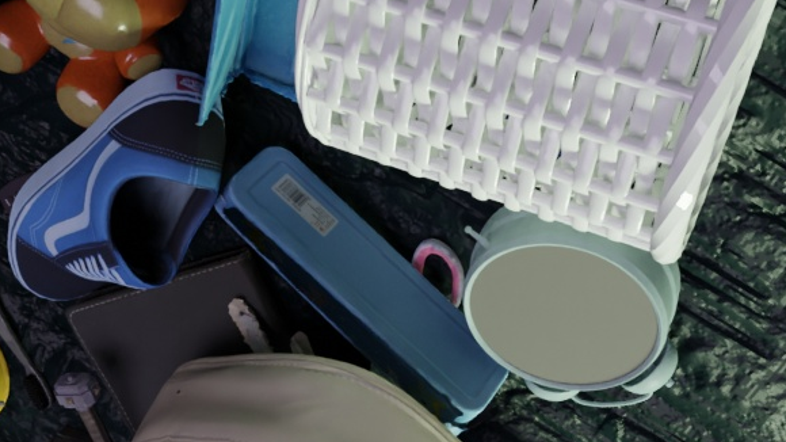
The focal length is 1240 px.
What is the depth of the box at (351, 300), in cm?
77.0
